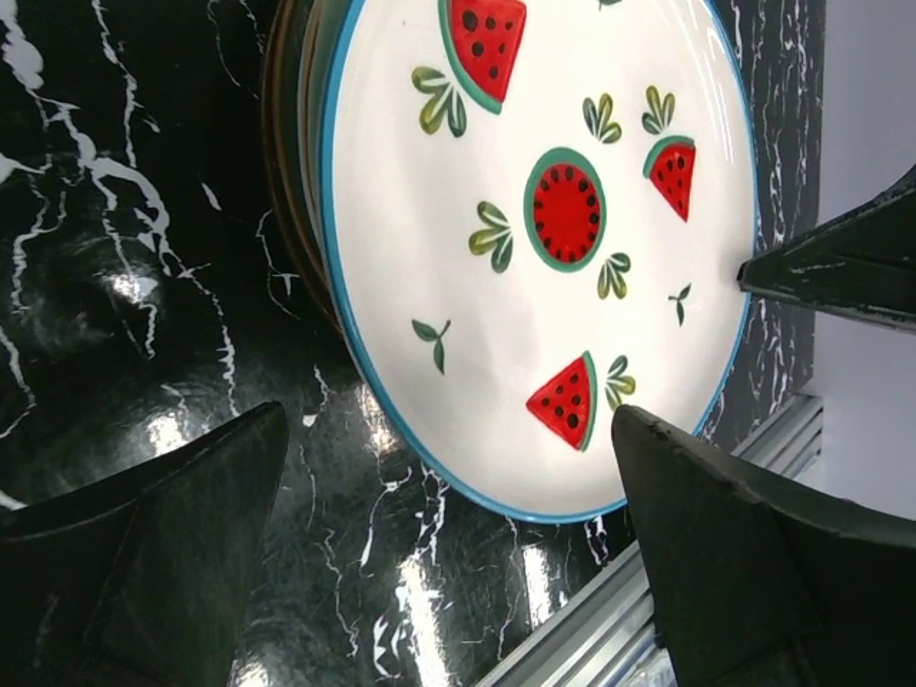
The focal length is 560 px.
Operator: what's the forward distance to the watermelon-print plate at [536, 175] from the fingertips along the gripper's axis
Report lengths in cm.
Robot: About 8.3 cm along the axis.
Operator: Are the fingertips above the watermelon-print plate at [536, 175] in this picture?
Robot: No.
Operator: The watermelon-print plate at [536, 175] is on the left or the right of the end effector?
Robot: For the watermelon-print plate at [536, 175], it's right.
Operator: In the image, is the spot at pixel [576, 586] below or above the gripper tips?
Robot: In the image, the spot at pixel [576, 586] is below the gripper tips.
